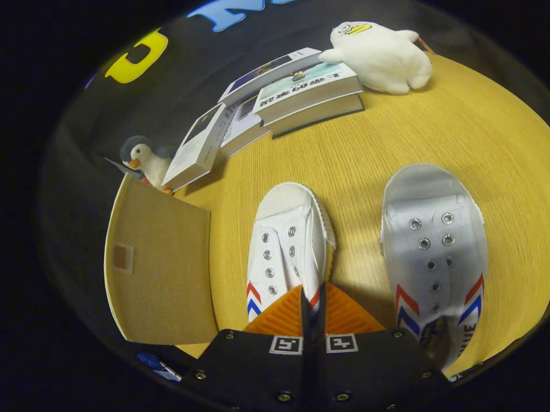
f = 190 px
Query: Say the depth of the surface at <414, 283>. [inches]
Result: 3.6in
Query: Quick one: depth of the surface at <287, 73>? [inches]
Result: 10.9in
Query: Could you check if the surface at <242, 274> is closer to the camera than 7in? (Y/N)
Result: N
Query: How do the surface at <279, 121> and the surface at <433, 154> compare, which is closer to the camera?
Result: The surface at <433, 154>
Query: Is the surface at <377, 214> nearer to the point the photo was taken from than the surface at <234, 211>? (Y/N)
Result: Y
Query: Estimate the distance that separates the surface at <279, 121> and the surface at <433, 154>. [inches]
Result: 9.0in
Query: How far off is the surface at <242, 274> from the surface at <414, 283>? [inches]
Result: 8.2in
